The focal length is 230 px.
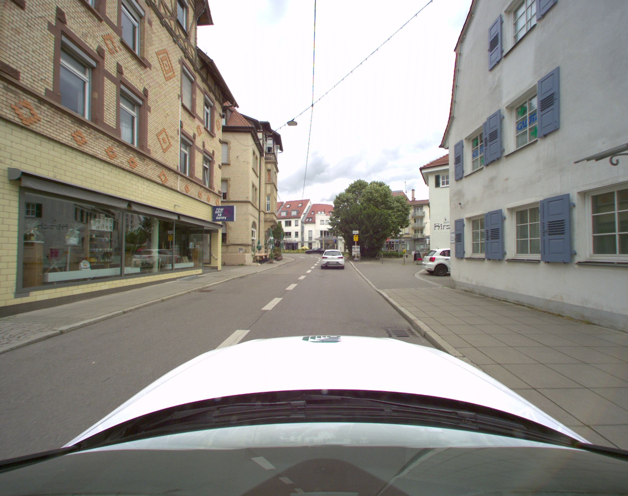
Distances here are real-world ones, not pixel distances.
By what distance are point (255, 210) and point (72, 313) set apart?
18.7 m

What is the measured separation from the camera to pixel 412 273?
1364cm

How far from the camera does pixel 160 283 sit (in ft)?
30.8

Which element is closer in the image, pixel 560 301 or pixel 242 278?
pixel 560 301

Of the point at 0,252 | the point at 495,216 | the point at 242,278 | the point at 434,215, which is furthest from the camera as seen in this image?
the point at 434,215

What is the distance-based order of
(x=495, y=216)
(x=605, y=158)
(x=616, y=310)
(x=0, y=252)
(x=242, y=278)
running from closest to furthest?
(x=605, y=158) → (x=616, y=310) → (x=0, y=252) → (x=495, y=216) → (x=242, y=278)

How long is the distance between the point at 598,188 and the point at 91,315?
34.2 ft

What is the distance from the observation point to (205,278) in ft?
36.7

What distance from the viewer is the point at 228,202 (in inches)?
813

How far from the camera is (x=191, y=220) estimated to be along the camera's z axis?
37.0 feet

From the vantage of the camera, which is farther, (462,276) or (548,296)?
(462,276)

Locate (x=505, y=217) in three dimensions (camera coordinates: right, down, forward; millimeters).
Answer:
(4978, -768, 6244)

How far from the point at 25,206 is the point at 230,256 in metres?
15.6

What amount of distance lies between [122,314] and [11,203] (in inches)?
123

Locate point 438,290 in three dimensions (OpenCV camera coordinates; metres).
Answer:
(4.18, 1.48, 8.15)

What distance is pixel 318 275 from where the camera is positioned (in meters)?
13.3

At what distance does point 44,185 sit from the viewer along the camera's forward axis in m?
5.35

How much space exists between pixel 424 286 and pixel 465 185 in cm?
382

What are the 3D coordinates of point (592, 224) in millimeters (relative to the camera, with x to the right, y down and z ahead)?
(5322, -416, 4567)

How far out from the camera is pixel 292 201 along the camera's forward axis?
7377cm

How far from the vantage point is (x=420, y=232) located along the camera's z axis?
5545cm

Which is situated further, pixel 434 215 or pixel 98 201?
pixel 434 215

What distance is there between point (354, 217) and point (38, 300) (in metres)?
22.7
